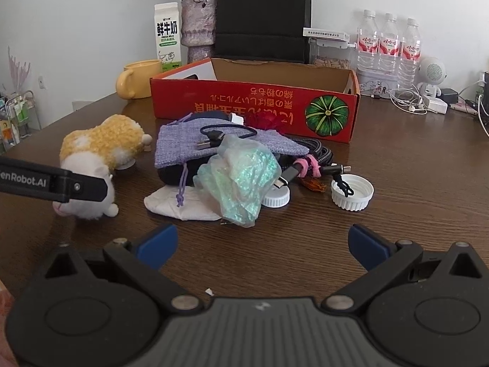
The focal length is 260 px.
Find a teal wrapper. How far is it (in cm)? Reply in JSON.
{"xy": [236, 176], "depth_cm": 18.3}
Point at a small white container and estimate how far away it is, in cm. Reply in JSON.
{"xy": [362, 188], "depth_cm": 24.5}
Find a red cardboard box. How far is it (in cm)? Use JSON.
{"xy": [315, 99], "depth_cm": 33.8}
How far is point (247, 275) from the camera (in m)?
0.17
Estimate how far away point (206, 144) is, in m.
0.23
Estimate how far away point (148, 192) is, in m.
0.25
